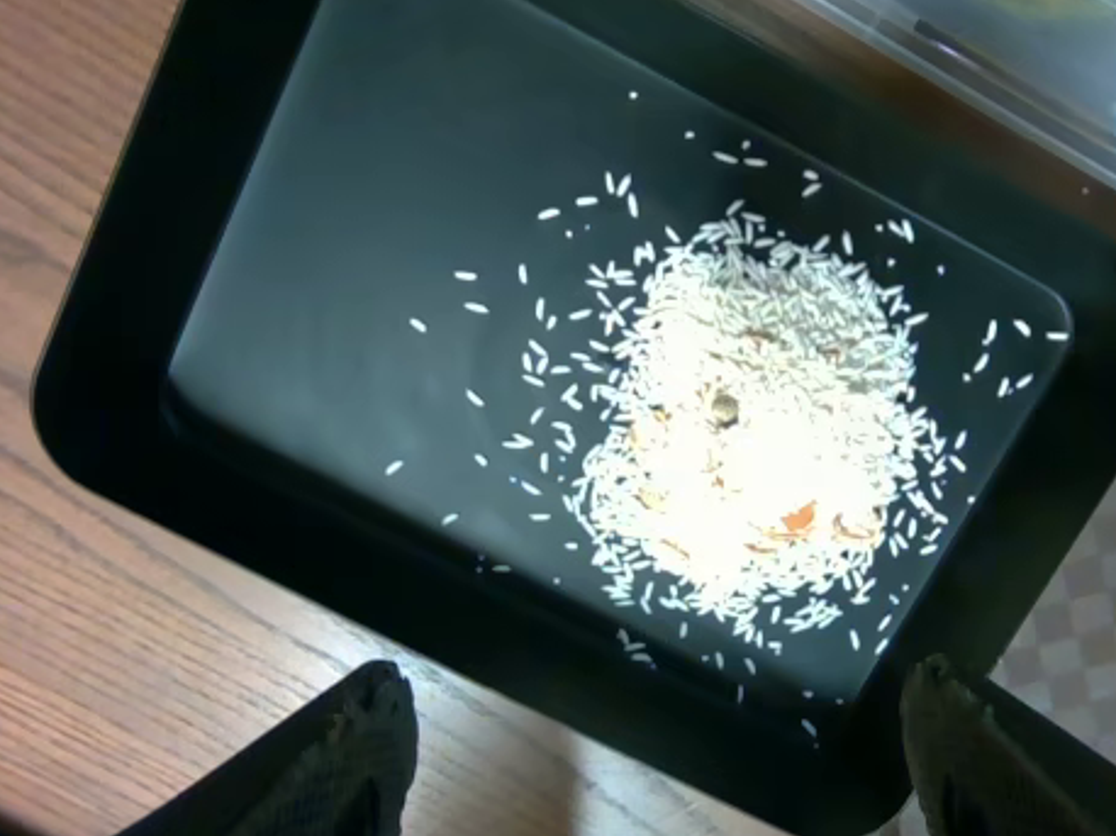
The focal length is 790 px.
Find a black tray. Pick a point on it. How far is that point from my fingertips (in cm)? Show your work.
Where the fingertips would meet: at (643, 700), depth ≈ 9.5 cm
Black tray: at (344, 166), depth ≈ 23.9 cm
Forward = object depth − fingertip depth = 23.9 − 9.5 = 14.4 cm
Right of the fingertips ≈ -9.2 cm
Down from the fingertips ≈ -11.1 cm
Distance = √(forward² + right² + down²) = √(14.4² + (-9.2)² + (-11.1)²) = 20.4 cm
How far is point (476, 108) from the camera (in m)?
0.235
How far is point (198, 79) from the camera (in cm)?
20.8
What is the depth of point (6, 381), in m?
0.256
